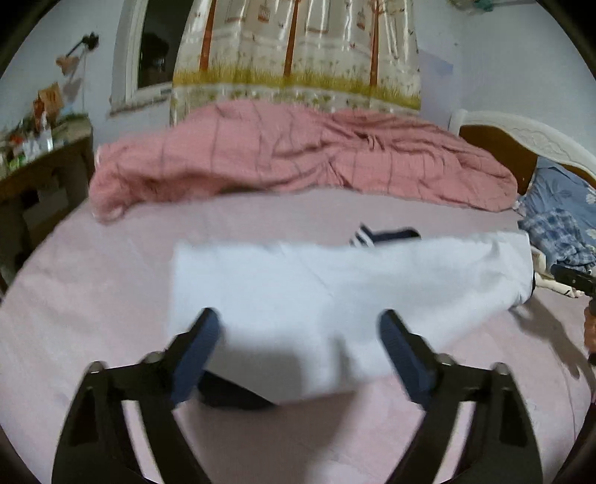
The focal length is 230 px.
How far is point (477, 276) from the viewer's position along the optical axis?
241mm

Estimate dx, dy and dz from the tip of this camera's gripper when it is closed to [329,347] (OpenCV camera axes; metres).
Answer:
(0.027, 0.045, 0.040)

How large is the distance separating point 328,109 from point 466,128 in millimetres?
1022

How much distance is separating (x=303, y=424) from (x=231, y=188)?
20.49 inches

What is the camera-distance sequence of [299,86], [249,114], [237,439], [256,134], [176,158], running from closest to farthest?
[237,439] < [176,158] < [256,134] < [249,114] < [299,86]

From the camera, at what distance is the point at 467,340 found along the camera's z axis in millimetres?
204

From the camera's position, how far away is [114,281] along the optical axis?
252mm

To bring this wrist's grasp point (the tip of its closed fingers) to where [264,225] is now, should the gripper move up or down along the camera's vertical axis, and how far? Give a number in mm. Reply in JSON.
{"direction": "up", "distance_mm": 76}

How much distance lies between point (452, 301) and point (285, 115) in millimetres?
674

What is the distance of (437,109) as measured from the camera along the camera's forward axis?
3.668ft

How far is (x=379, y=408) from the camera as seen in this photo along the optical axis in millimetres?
154

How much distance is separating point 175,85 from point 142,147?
2.246ft

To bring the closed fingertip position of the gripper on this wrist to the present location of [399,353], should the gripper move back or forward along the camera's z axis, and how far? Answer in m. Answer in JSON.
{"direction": "back", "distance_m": 0.045}

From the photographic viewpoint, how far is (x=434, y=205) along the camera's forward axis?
0.587 metres

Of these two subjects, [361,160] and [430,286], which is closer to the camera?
[430,286]

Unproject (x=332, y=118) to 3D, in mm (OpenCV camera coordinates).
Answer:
(134, -483, 745)

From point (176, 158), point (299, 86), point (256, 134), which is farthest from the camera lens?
point (299, 86)

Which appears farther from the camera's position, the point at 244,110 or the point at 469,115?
the point at 469,115

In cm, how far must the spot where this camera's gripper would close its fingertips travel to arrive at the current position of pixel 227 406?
11.1

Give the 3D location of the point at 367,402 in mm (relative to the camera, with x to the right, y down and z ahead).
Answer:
(63, 135, 160)

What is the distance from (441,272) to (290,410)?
0.237 meters

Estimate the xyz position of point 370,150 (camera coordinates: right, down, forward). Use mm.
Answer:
(233, -305, 642)

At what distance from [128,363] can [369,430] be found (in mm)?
233

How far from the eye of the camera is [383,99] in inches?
39.43

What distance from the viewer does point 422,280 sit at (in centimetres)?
23.7

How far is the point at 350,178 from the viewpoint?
24.03 inches

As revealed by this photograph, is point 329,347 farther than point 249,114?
No
